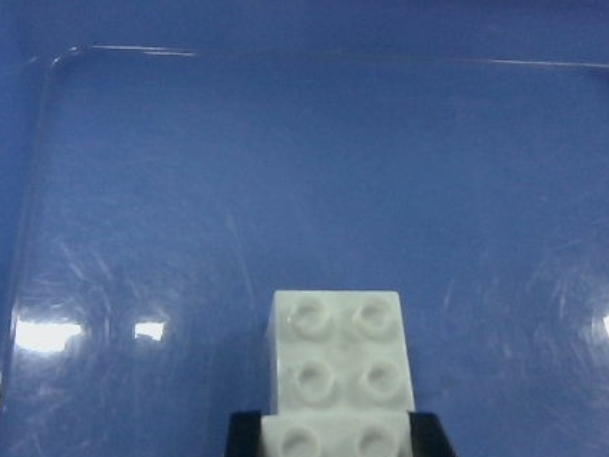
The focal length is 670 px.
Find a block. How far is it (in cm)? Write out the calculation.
Location: (336, 339)
Edge pixels: (275, 352), (406, 350)
Size in pixels = sqrt((406 - 275)^2 + (352 - 350)^2) = 131 px
Physical size: about 3.2 cm
Depth = focal length * physical size / size in pixels = 670 * 3.2 / 131 = 16.4 cm
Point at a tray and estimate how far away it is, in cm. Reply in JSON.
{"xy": [168, 128], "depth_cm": 21.6}
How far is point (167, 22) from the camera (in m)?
0.226
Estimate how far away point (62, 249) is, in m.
0.190
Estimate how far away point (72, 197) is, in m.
0.200
